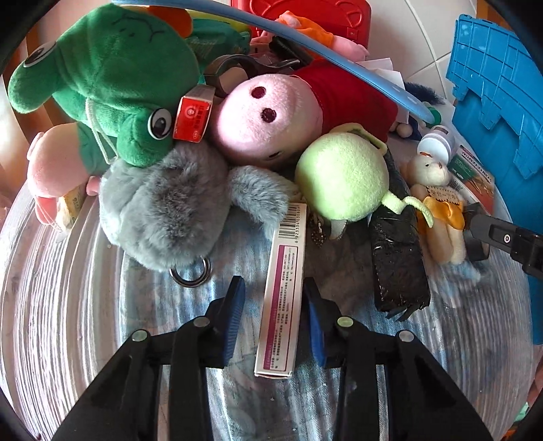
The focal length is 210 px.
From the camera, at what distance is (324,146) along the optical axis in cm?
10.9

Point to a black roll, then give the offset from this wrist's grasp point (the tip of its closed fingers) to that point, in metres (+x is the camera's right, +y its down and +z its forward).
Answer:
(397, 265), offset (0.068, -0.016, -0.034)

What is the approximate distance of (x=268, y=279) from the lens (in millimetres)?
104

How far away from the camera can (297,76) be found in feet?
0.412

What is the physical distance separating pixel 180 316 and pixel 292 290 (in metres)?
0.071

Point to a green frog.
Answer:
(112, 81)

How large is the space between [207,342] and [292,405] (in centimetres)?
6.7

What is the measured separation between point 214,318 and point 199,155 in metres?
0.083

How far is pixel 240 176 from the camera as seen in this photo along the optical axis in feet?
0.373

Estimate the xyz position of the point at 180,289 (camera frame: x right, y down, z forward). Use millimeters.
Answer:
(-57, 39, 121)

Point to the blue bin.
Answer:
(495,108)

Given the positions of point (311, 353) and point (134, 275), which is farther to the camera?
point (134, 275)

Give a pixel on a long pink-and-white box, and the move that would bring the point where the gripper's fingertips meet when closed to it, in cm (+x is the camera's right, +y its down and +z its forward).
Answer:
(283, 288), offset (0.7, -0.5, -3.0)

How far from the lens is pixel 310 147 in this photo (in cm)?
11.6

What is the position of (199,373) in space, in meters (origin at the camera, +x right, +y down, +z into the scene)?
(-0.022, 0.044, 0.050)

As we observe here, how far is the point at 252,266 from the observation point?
13.1cm

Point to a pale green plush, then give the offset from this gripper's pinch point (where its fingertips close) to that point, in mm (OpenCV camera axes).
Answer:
[343,176], offset (39, -63, -25)

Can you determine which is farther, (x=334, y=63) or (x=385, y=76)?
(x=385, y=76)

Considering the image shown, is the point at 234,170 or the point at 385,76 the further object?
the point at 385,76

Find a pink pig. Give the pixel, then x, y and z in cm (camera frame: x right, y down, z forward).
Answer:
(267,118), at (-0.1, -5.4, 9.2)

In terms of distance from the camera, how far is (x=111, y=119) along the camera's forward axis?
80 millimetres

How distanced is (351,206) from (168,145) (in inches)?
4.13

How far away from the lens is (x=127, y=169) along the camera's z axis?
94mm
